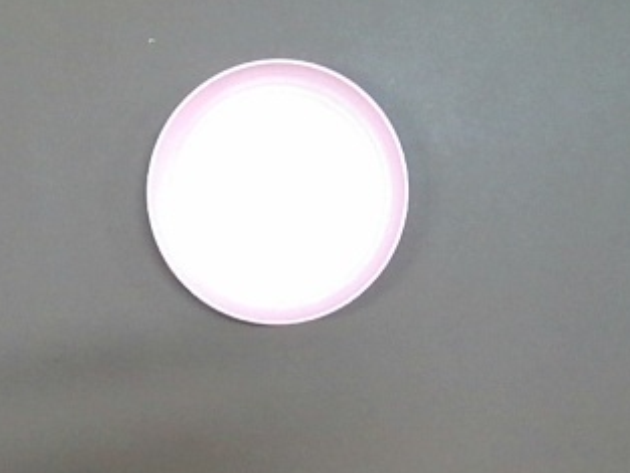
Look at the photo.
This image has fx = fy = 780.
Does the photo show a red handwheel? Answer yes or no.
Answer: No
